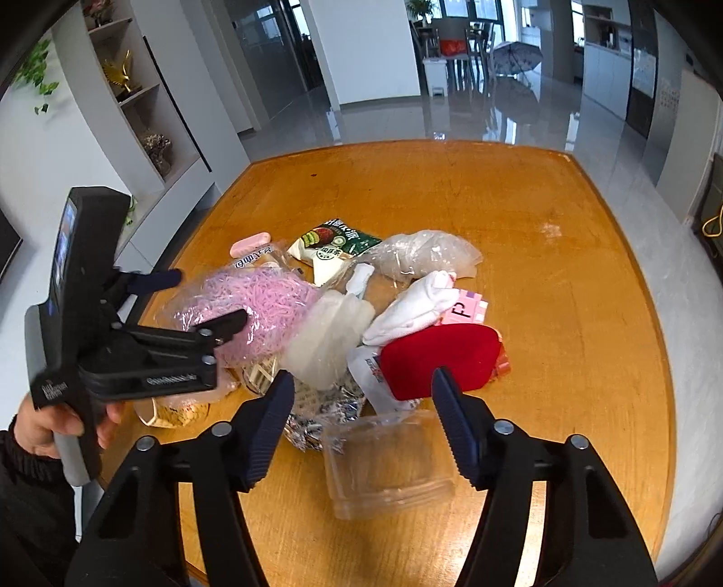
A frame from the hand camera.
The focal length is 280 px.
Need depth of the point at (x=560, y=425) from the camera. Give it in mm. Roughly 174 millimetres from the viewpoint.
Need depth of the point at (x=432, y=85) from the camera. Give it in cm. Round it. I'd estimate 174 centimetres.
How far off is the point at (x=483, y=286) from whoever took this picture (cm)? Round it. Approximately 27 centimetres.
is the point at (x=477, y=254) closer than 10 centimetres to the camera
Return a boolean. false
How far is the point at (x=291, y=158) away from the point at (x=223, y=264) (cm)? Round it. I get 32 centimetres.
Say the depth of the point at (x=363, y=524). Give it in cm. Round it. About 16 centimetres from the camera.
